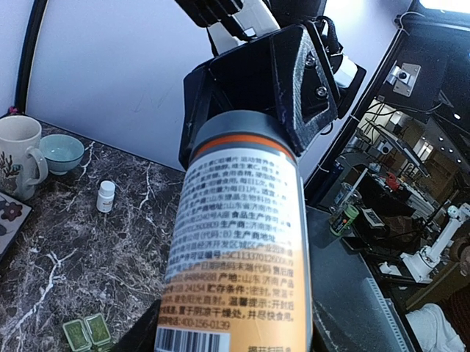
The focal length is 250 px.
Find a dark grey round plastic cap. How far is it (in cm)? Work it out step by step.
Position in the image: (236, 121)
Endpoints: (196, 135), (284, 131)
Apparent span = √((284 − 196)² + (135 − 131)²) = 88 px
Actual span ≈ 4.0 cm
Depth = focal length × actual span ÷ apparent span = 250 × 4.0 ÷ 88 = 11.4 cm
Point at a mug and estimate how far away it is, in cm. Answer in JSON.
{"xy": [23, 164], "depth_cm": 32.1}
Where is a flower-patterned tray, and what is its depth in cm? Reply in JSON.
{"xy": [15, 212], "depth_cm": 32.5}
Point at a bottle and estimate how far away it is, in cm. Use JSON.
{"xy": [105, 199], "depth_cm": 43.8}
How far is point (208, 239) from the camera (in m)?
0.074
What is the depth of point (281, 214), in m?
0.082
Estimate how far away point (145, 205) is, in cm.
52.9
